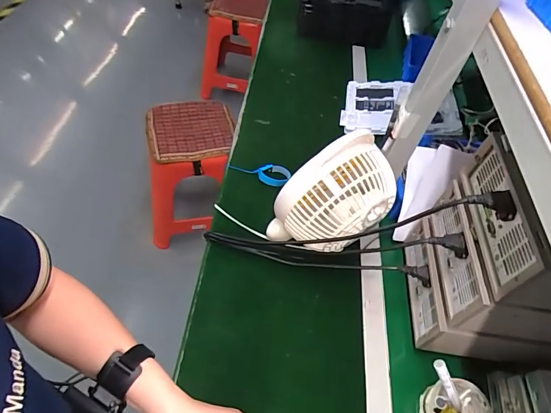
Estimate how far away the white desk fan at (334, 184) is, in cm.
64.4
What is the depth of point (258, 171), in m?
0.81
